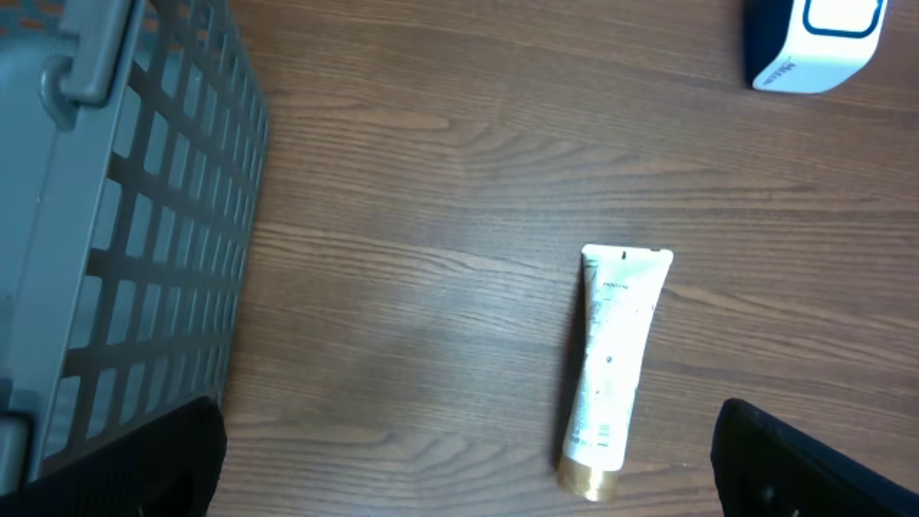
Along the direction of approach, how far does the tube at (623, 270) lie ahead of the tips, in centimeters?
28.4 centimeters

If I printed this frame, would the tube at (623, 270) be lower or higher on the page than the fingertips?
Higher

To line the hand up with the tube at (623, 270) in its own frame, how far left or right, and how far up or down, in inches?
Right 5.4 inches / down 4.4 inches

